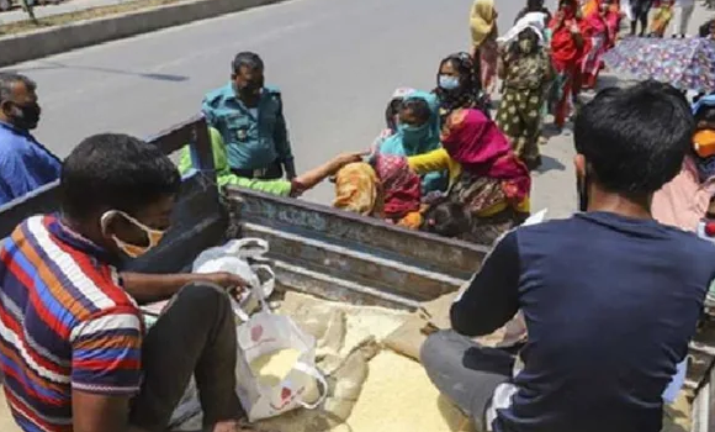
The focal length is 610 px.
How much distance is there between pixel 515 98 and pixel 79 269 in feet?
16.9

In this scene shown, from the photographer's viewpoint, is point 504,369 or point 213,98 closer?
point 504,369

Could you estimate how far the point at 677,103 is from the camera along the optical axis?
1604 mm

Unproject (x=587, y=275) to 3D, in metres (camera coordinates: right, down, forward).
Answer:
(0.57, 0.15, 1.50)

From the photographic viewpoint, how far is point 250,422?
2.29 metres

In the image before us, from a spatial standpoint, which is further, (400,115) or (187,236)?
(400,115)

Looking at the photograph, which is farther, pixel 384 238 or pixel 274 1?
pixel 274 1

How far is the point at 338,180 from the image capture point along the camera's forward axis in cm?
323

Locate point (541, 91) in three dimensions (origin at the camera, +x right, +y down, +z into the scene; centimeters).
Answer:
(181, -121, 597)

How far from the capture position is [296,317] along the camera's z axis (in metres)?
2.88

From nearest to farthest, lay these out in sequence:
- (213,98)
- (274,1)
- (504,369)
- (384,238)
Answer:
(504,369)
(384,238)
(213,98)
(274,1)

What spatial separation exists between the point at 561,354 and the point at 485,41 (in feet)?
19.3

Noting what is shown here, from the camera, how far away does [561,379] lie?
5.25ft

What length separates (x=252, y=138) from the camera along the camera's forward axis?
382 cm

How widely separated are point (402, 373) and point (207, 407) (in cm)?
85

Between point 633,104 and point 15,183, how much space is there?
2.95 metres

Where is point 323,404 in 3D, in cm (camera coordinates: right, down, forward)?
(-14, 76, 243)

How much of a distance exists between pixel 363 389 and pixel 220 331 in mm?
766

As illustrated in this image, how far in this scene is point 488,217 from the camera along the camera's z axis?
327 centimetres

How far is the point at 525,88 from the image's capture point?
234 inches

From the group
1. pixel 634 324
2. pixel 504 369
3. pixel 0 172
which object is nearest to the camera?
pixel 634 324

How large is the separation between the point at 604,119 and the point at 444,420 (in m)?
1.36

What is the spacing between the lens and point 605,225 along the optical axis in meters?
1.50
